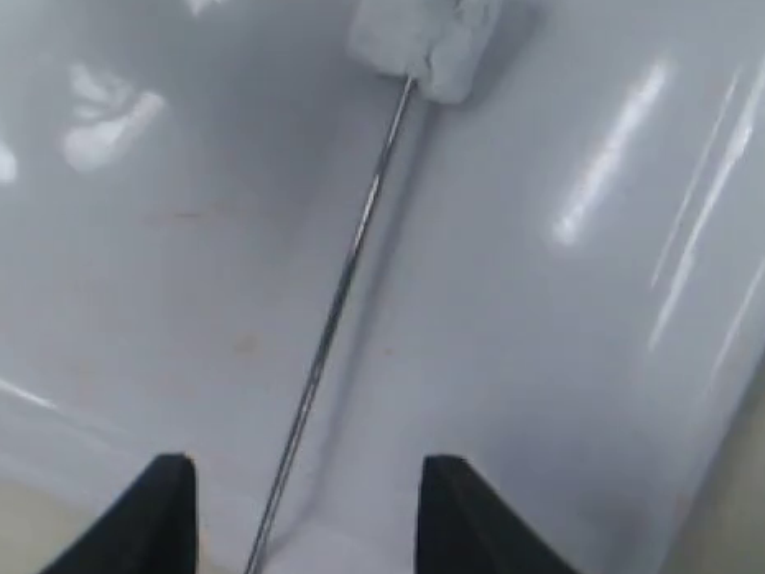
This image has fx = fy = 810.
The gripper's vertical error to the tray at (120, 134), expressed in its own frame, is 4.3 cm up.
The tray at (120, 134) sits 10.2 cm from the gripper's fingertips.
